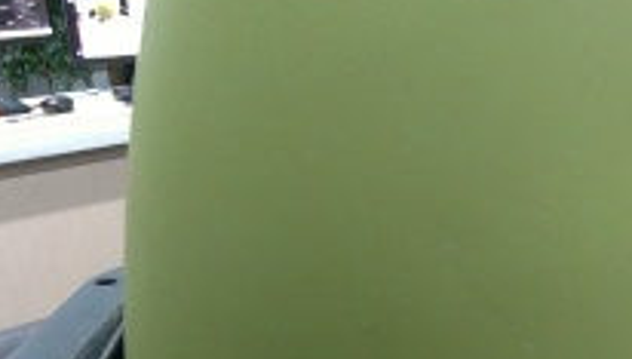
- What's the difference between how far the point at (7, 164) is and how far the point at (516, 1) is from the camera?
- 51.2 in.
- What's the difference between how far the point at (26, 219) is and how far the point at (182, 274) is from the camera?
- 52.6 in.
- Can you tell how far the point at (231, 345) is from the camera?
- 2.3 in.
